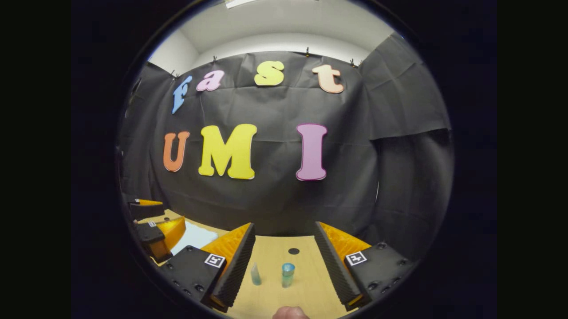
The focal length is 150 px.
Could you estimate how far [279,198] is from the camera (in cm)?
82.0

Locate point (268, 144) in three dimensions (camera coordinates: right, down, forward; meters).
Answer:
(-0.072, -0.181, 0.791)

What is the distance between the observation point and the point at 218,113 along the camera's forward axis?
79.3 centimetres

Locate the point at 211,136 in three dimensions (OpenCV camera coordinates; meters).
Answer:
(-0.438, -0.260, 0.809)

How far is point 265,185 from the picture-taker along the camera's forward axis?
0.804 metres

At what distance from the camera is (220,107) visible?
78.8 centimetres

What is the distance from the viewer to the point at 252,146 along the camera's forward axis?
0.799 m

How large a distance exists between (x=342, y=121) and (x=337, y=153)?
9.03 inches

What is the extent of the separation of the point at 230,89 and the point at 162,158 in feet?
2.602

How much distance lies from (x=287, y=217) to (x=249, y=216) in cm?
23.4

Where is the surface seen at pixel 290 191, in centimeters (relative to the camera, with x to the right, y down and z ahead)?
(5.1, 11.7, 81.2)

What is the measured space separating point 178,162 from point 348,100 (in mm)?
1251

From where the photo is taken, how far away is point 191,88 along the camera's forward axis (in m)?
0.805

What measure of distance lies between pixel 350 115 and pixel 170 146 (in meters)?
1.295

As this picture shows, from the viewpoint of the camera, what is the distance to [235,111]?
30.95 inches

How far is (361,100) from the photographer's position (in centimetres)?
78.1

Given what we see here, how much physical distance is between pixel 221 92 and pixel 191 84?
399 mm

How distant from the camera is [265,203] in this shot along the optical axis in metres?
0.827
